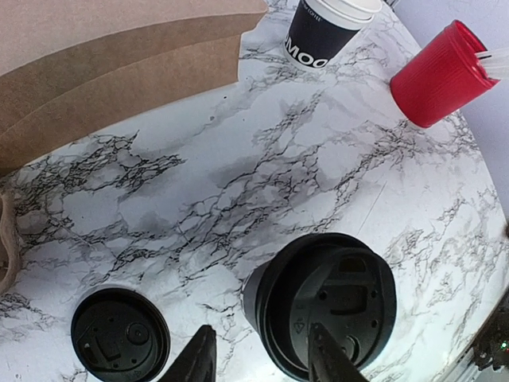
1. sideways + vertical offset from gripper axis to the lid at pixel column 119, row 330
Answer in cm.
Left: 11.2 cm / down: 8.3 cm
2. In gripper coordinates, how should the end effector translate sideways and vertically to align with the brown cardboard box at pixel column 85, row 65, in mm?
Left: 130 mm / up: 110 mm
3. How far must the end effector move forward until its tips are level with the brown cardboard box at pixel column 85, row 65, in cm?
11.7 cm
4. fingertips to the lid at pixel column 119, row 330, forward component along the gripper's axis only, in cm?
5.3 cm
